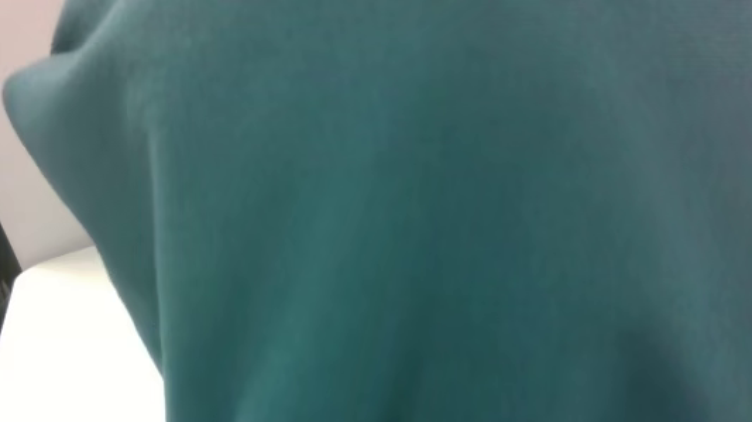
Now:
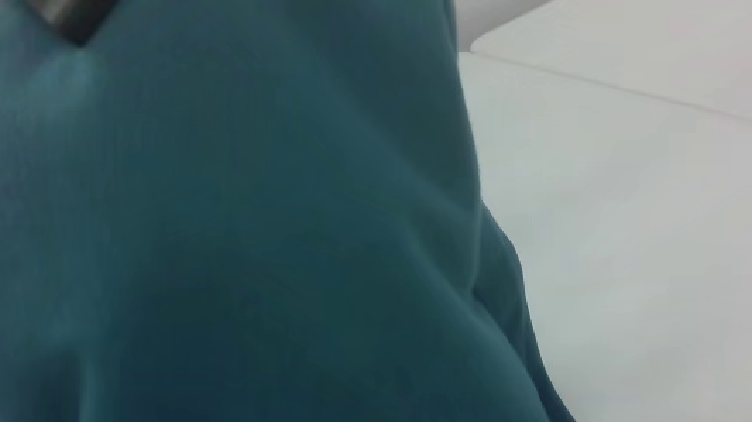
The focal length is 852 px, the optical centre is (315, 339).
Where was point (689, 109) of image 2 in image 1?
out of view
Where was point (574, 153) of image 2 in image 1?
out of view
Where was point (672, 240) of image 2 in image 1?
out of view
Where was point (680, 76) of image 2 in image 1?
out of view
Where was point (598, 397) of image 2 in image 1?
out of view
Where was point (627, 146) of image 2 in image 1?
out of view
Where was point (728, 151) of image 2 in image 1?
out of view
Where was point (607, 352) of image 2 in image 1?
out of view
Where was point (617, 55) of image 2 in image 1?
out of view
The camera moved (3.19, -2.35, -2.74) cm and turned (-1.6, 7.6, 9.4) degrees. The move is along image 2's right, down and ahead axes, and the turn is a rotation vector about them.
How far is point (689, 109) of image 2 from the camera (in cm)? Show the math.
Same point in image 1: out of view, so can't triangulate
Estimated depth ≈ 57.1 cm
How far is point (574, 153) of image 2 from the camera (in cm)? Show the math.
Same point in image 1: out of view, so can't triangulate
Estimated depth ≈ 57.2 cm
